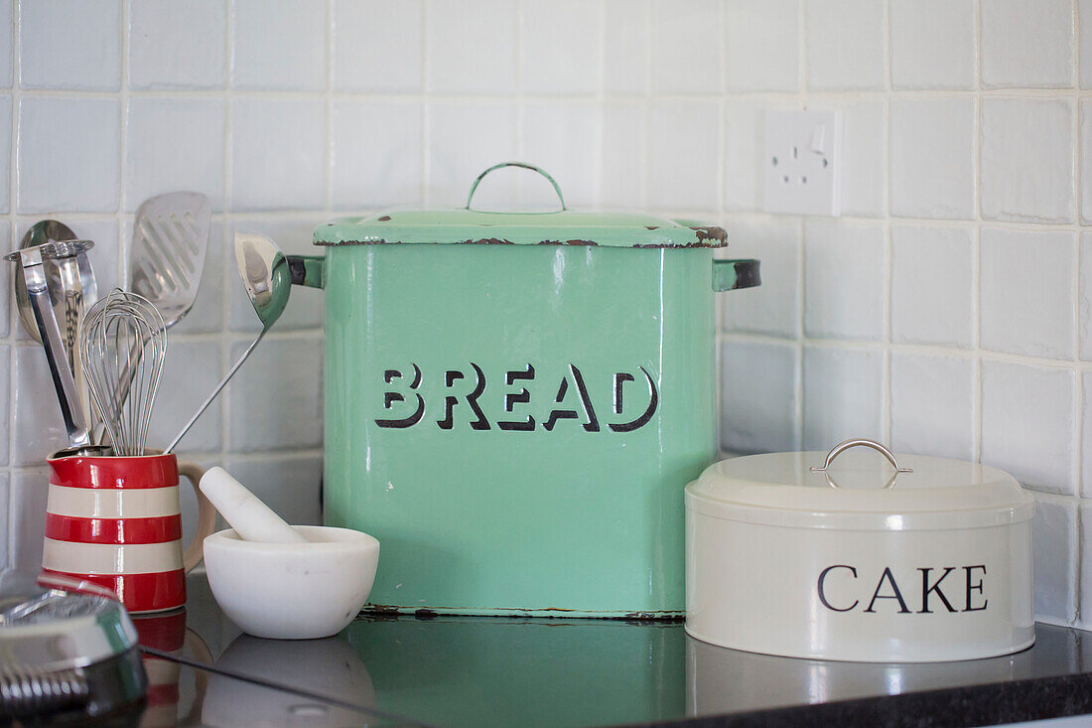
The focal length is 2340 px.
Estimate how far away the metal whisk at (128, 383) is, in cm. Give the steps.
Endpoints: (135, 292), (116, 455)
Physical size ≈ 12.4 cm
Apparent size = √((135 - 116)² + (455 - 292)²) = 164 px
Distance from the camera = focal length × physical size / apparent size = 2340 × 12.4 / 164 = 176.9 cm
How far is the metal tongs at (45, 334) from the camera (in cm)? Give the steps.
Endpoints: (23, 249), (89, 446)
Physical size ≈ 15.6 cm
Apparent size = √((89 - 23)² + (446 - 249)²) = 208 px
Distance from the camera = focal length × physical size / apparent size = 2340 × 15.6 / 208 = 175.5 cm
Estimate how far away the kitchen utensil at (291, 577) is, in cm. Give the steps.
Endpoints: (204, 567), (379, 560)
Physical size ≈ 12.2 cm
Apparent size = √((379 - 204)² + (567 - 560)²) = 175 px
Distance from the camera = focal length × physical size / apparent size = 2340 × 12.2 / 175 = 163.1 cm
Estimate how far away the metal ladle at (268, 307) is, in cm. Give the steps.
Endpoints: (244, 233), (170, 453)
Physical size ≈ 17.1 cm
Apparent size = √((244 - 170)² + (453 - 233)²) = 232 px
Distance from the camera = focal length × physical size / apparent size = 2340 × 17.1 / 232 = 172.5 cm
